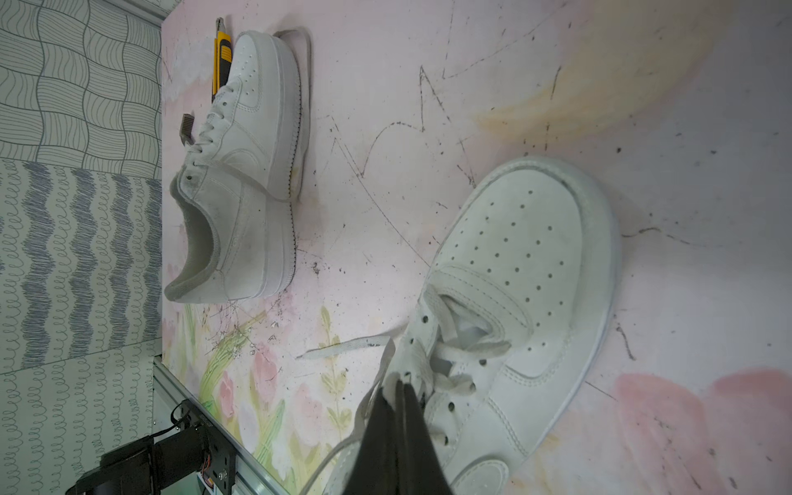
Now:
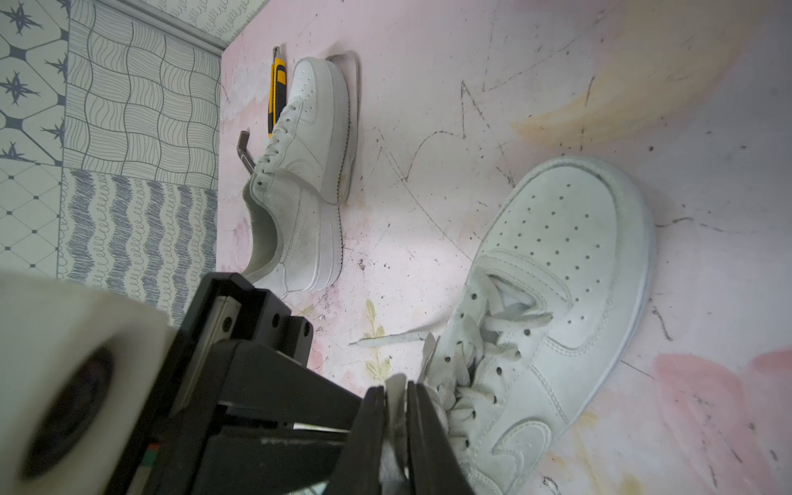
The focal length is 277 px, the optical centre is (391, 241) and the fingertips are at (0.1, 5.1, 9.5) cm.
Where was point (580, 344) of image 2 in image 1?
[541, 373]
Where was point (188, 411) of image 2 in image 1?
out of view
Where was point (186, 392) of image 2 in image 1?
out of view
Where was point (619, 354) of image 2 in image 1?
[581, 379]
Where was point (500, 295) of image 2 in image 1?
[453, 318]
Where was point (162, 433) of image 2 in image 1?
out of view
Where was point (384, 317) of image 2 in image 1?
[339, 326]
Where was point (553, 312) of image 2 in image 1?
[512, 340]
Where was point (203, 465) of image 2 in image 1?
out of view
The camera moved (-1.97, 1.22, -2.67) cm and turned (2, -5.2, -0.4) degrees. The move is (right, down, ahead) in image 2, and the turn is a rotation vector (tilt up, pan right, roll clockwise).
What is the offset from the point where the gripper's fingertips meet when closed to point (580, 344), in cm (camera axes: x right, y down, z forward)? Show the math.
Match in image 1: (541, 373)
Lens distortion: small
Corrected for the turn = (541, 373) rotated by (-2, 5.2, 0.4) degrees = (577, 394)
Parallax in y = 394 − 344 = 50 px
Pixels from centre = 394 − 241 = 153 px
Depth = (focal length × move down − pixels from centre × move ahead) ÷ parallax = (277 × 1.22 − 153 × (-2.67)) ÷ 50 = (337.94 − (-408.51)) ÷ 50 = 746.45 ÷ 50 = 14.9 cm
Right of the camera ≈ 10.2 cm
Down from the camera ≈ 5.2 cm
From the fingertips = (right, down, depth) − fingertips = (10.2, 5.2, 14.9) − (0.1, 5.1, 9.5) = (10.1, 0.1, 5.4) cm
If I closed now, would that point be between the fingertips? no
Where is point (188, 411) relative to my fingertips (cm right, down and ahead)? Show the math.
Match in image 1: out of view, so can't triangulate
Estimated depth ≈ 9.2 cm
Right of the camera ≈ -6.7 cm
Down from the camera ≈ 5.2 cm
From the fingertips = (right, down, depth) − fingertips = (-6.7, 5.2, 9.2) − (0.1, 5.1, 9.5) = (-6.8, 0.1, -0.3) cm
If I closed now, would that point be between the fingertips? no
